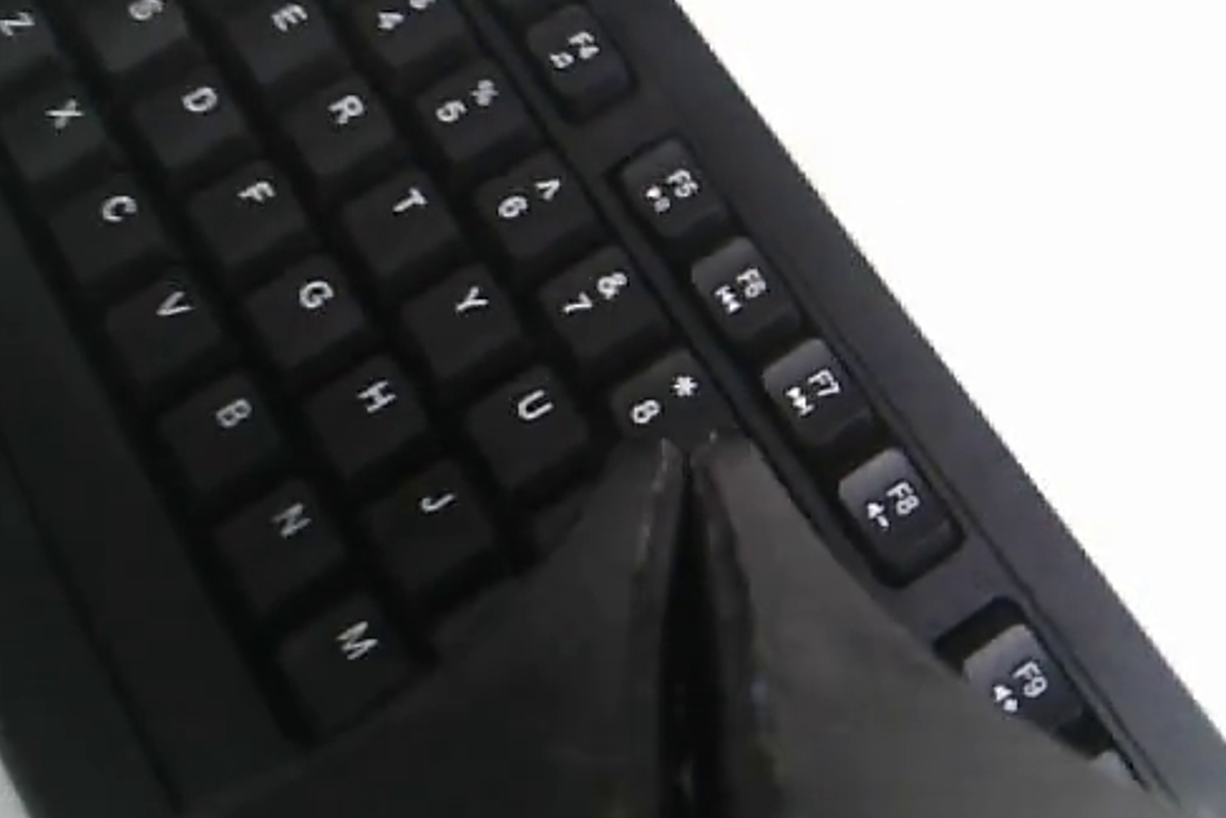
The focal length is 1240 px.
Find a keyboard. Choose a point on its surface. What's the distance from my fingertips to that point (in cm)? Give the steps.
Where the fingertips would meet: at (683, 597), depth ≈ 12.0 cm
Keyboard: at (320, 190), depth ≈ 19.8 cm
Ahead = object depth − fingertip depth = 19.8 − 12.0 = 7.8 cm
Right of the fingertips ≈ -5.7 cm
Down from the fingertips ≈ -4.3 cm
Total distance = √(ahead² + right² + down²) = √(7.8² + (-5.7)² + (-4.3)²) = 10.6 cm
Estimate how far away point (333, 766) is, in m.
0.06
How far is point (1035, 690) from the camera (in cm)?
17.1
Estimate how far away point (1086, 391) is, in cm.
20.0
